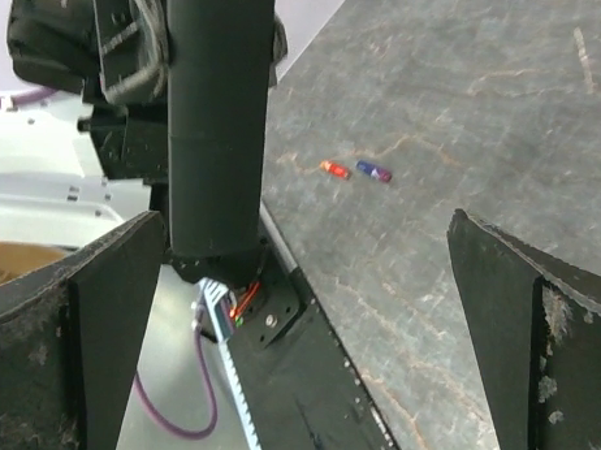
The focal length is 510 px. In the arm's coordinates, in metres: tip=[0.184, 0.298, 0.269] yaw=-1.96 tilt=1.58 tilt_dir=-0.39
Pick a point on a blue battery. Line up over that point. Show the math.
Blue battery: pixel (372, 171)
Where the gripper would land: (592, 395)
Error right in the image ≈ -0.128 m
Error up in the image ≈ 0.233 m
Image right, in the arm's axes = (cos(yaw), sin(yaw)) = (cos(-1.96), sin(-1.96)) = (-0.379, -0.925)
Image up, in the arm's axes = (-sin(yaw), cos(yaw)) = (0.925, -0.379)
Move = error right · image right + error up · image up = -0.128 · (-0.379, -0.925) + 0.233 · (0.925, -0.379) = (0.264, 0.030) m
Target = tip + move = (0.184, 0.298) + (0.264, 0.030) = (0.448, 0.328) m
Length of the move = √(0.264² + 0.030²) = 0.266 m
Already lined up (within 0.02 m)? 0.266 ≥ 0.02, so no
